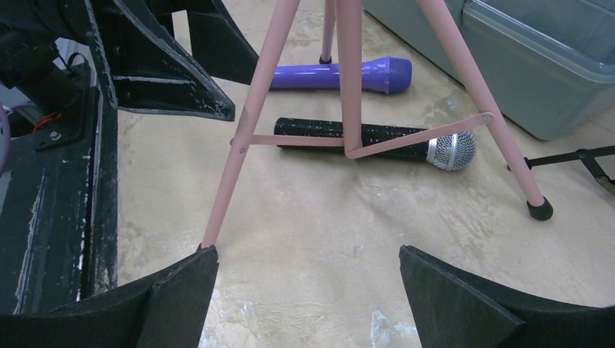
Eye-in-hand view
Prompt: Let me know if the purple microphone @ (385,72) or the tripod @ (539,206) is nearer to the fingertips.
Response: The tripod.

Prompt: Tool tip moves 30 centimeters along its heading. Still short of the black silver-headed microphone @ (447,151) afterwards? (yes/no)
Response: No.

Prompt: For alignment with the black silver-headed microphone @ (447,151), is a rightward move of the end effector required? (yes/no)
Response: Yes.

